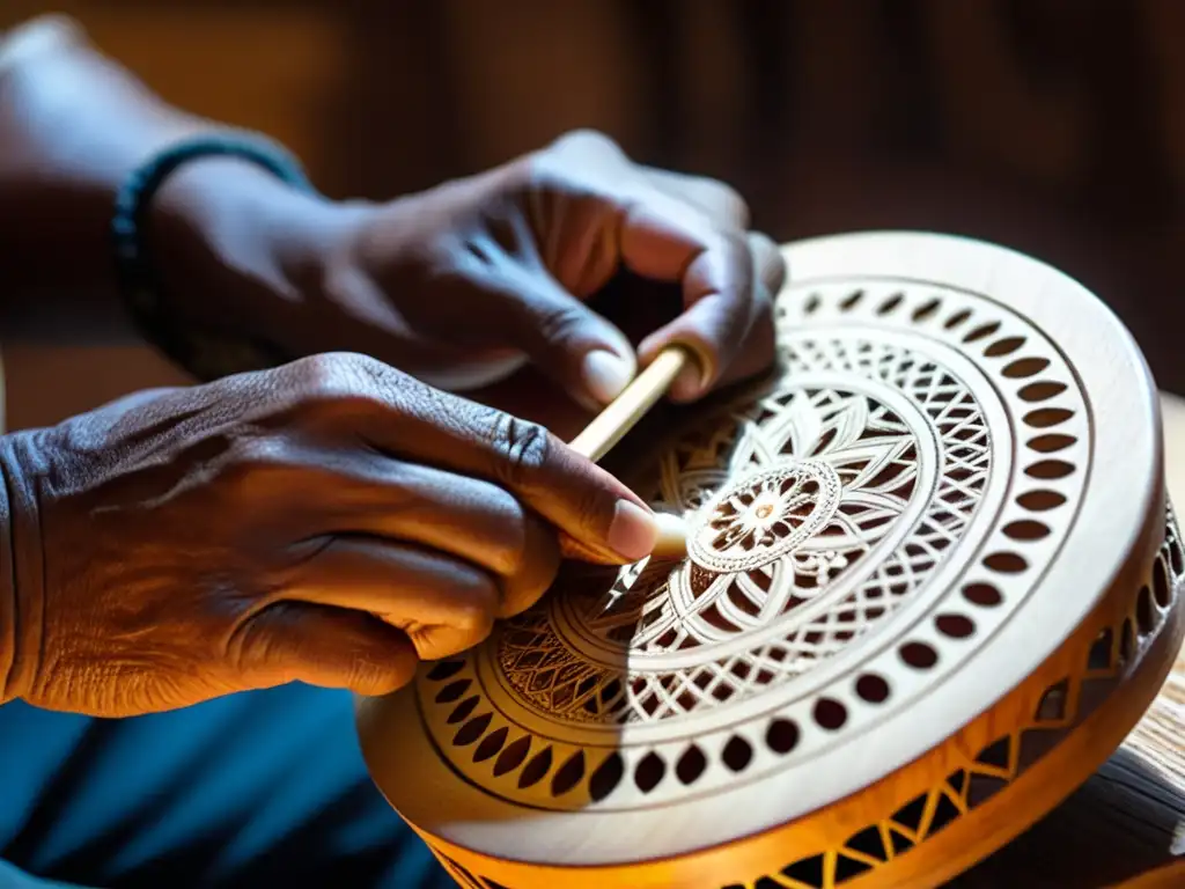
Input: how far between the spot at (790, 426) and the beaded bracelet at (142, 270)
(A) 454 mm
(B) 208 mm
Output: (B)
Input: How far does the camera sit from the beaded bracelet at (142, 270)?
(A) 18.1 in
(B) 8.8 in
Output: (A)
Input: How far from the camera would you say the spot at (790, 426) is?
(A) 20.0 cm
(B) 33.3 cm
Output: (B)
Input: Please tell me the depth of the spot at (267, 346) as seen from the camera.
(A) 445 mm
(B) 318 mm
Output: (A)
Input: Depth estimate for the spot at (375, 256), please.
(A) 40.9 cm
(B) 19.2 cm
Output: (A)
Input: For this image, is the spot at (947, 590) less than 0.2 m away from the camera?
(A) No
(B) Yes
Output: (A)
